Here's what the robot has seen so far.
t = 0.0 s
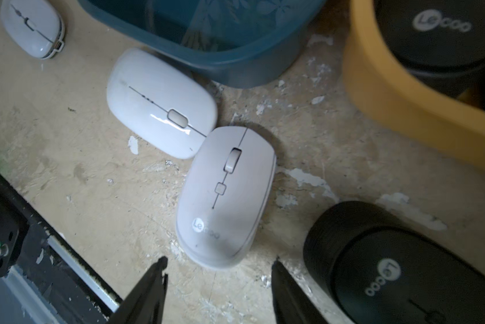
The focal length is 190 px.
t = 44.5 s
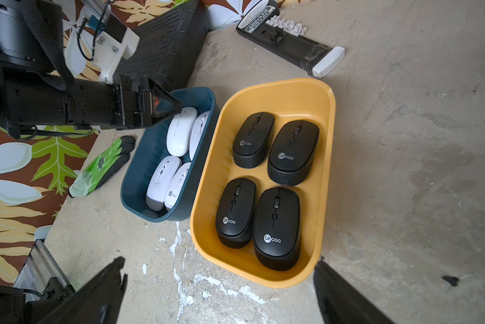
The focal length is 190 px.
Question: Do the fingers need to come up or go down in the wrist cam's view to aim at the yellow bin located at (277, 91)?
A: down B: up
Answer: B

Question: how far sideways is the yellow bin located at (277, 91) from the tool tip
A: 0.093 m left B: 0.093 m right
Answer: B

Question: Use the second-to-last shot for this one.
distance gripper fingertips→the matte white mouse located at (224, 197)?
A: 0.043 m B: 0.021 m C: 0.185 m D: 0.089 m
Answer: A

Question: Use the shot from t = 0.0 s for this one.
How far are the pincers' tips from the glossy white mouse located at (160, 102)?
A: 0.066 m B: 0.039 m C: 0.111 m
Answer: C

